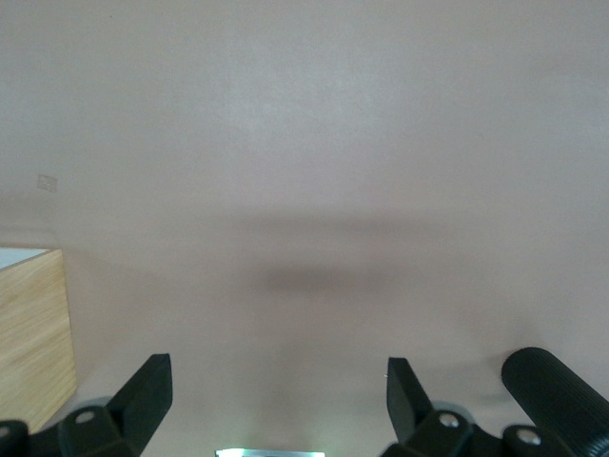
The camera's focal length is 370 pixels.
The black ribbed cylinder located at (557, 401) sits 0.490 m from the camera.
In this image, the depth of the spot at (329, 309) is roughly 0.596 m.
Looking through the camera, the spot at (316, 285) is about 0.587 m away.
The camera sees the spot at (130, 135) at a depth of 0.542 m.
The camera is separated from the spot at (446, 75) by 0.518 m.
